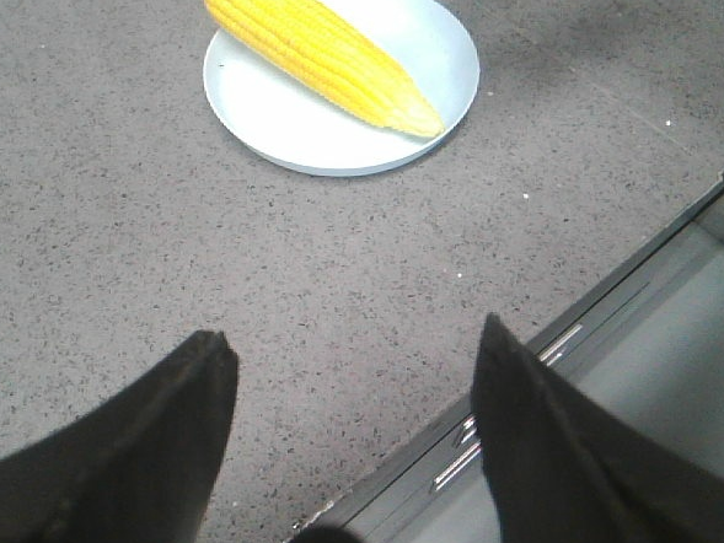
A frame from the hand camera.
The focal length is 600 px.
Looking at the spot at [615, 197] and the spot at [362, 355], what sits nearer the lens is the spot at [362, 355].
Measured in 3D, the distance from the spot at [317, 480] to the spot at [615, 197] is 24 centimetres.
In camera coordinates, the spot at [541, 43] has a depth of 44 centimetres.
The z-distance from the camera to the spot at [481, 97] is 41 centimetres.
